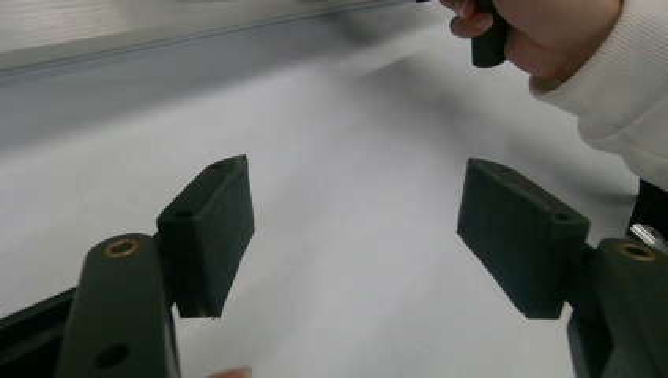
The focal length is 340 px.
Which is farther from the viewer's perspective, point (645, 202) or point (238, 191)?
point (645, 202)

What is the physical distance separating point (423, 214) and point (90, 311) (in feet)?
0.617

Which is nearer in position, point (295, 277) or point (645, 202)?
point (295, 277)

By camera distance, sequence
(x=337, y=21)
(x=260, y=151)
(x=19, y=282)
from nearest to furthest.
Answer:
(x=19, y=282) → (x=260, y=151) → (x=337, y=21)

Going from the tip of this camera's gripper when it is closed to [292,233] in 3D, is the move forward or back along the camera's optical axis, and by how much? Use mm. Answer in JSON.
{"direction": "forward", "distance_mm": 69}

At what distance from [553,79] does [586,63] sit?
0.025 metres

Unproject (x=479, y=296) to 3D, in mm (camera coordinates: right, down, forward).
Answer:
(84, 62, 198)

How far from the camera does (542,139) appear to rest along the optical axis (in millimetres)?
324

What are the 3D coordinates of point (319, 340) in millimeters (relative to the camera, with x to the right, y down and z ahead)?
(-7, 68, 153)

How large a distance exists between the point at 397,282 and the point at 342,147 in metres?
0.092

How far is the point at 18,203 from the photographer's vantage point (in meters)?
0.138

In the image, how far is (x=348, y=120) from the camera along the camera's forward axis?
23.9 centimetres

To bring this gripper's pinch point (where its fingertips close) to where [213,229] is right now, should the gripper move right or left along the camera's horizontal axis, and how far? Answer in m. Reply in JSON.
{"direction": "left", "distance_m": 0.033}

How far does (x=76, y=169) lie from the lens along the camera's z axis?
0.506 ft

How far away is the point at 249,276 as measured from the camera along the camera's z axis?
157 mm

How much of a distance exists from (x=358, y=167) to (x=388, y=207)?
0.031 metres

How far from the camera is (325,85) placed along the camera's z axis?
0.821 ft

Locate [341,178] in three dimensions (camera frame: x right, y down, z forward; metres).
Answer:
(0.004, -0.006, 0.208)

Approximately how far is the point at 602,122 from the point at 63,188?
1.015ft

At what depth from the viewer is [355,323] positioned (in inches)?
6.41

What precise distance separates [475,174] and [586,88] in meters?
0.178

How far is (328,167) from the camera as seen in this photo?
0.209 meters

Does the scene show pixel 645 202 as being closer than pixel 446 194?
No

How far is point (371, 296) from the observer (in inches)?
6.83

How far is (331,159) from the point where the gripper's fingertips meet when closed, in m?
0.107

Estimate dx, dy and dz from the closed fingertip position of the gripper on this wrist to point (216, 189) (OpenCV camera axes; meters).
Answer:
(-0.033, 0.005, -0.024)

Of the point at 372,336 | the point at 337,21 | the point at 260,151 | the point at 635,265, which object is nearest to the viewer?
the point at 635,265
